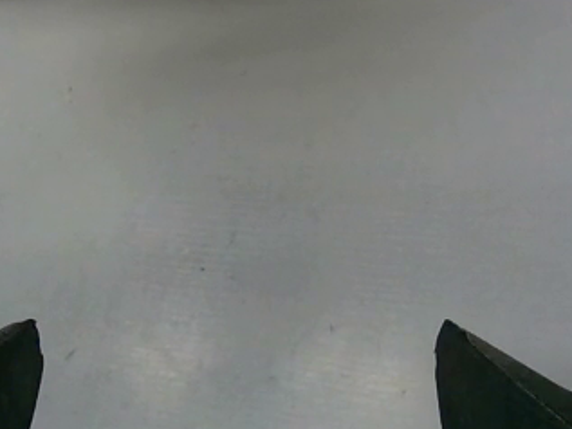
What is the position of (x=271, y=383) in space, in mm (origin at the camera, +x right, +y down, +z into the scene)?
(-7, 79, 328)

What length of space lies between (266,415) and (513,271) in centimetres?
12.8

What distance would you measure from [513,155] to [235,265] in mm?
144

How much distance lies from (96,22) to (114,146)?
10.4 cm

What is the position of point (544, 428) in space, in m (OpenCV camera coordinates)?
(0.033, 0.028, 0.091)

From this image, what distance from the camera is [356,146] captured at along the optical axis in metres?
0.365

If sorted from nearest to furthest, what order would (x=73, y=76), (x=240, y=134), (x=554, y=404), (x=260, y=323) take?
(x=554, y=404), (x=260, y=323), (x=240, y=134), (x=73, y=76)

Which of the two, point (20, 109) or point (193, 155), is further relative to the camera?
point (20, 109)

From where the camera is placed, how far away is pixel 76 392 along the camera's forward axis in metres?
0.362

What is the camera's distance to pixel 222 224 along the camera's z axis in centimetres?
37.4

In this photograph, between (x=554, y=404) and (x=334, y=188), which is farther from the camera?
(x=334, y=188)

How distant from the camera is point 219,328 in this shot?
349 millimetres

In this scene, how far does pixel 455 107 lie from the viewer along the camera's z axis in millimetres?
355

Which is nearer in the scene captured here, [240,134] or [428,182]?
[428,182]

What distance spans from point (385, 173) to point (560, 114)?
0.084m

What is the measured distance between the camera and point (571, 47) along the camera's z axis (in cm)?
34.7

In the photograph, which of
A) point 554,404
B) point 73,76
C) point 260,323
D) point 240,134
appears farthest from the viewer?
point 73,76

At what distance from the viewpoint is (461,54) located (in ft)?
1.203

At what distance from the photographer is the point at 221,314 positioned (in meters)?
0.352

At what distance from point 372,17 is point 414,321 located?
6.87 inches

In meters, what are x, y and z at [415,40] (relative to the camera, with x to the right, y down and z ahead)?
(0.068, -0.091, 0.380)

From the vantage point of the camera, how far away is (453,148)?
0.346m

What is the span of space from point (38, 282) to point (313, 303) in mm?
168
